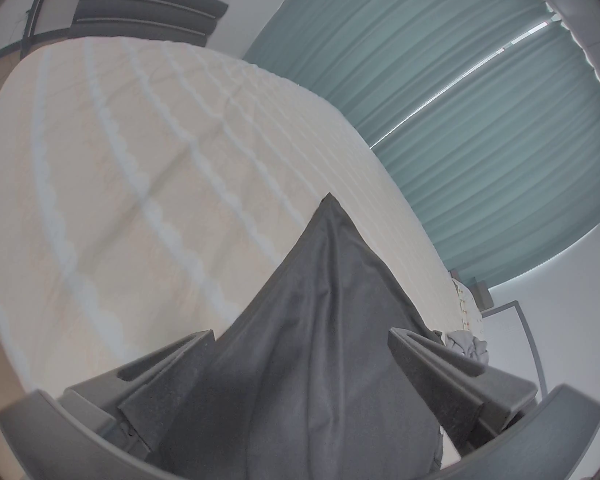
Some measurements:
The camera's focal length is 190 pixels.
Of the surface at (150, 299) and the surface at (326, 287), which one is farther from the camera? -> the surface at (326, 287)
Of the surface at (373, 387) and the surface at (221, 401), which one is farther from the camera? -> the surface at (373, 387)
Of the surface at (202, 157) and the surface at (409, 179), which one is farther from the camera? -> the surface at (409, 179)
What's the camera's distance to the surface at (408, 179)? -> roughly 135.2 cm
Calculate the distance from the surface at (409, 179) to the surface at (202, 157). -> roughly 157.2 cm
